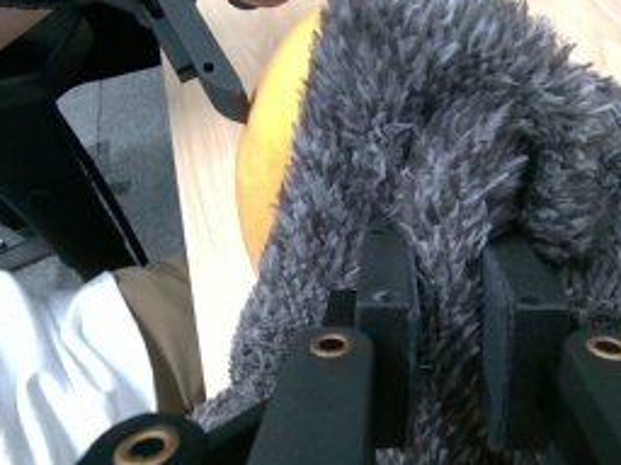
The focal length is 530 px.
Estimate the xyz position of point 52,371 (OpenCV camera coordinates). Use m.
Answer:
(-0.148, 0.081, 0.332)

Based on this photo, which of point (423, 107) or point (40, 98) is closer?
point (423, 107)

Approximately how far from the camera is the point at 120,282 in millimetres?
401

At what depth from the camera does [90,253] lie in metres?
0.549

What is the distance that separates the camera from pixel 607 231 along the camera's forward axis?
0.285 ft

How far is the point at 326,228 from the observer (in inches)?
3.63

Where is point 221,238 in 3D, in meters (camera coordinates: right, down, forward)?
(-0.044, 0.003, 0.279)

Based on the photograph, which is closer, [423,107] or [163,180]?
[423,107]

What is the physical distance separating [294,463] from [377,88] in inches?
2.24

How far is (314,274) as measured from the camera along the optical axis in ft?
0.308

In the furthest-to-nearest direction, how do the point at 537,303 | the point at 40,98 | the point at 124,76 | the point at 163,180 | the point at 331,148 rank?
the point at 124,76 → the point at 163,180 → the point at 40,98 → the point at 331,148 → the point at 537,303

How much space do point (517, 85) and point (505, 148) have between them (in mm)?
10

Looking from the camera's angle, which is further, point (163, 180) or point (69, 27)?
point (163, 180)

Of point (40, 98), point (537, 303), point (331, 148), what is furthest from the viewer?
point (40, 98)

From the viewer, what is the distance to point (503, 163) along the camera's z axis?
8.2cm

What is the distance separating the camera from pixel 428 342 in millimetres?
86

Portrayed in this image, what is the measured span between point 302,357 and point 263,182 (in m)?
0.097

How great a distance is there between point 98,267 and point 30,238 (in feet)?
3.213

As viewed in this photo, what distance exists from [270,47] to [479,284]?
316 millimetres

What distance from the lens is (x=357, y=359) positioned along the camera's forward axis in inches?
2.50

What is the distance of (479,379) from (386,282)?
1.08 inches

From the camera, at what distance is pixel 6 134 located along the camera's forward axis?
1.385 feet

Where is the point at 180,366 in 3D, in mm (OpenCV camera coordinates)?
(-82, 87, 359)
